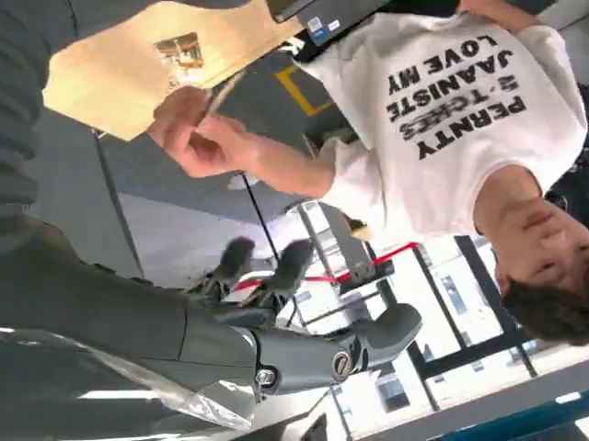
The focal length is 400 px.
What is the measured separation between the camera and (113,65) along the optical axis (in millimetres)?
453

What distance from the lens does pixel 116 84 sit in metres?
0.480

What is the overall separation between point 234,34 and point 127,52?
124 mm

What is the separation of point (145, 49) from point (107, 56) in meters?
0.042

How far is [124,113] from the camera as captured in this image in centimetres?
53.1

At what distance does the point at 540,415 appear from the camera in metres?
2.675

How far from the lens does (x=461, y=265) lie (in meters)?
3.423

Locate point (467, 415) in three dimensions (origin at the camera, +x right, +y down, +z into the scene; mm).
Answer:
(1285, 1458, 2912)

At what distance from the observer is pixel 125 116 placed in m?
0.537

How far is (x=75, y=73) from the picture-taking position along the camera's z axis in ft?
1.450

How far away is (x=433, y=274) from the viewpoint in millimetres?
3491

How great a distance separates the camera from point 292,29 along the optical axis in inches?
20.04

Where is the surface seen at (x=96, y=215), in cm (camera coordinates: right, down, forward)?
(-54.1, -1.4, 109.2)

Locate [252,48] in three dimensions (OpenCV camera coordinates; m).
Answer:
(-0.054, -0.222, 0.513)

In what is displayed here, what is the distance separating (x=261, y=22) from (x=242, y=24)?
25 millimetres
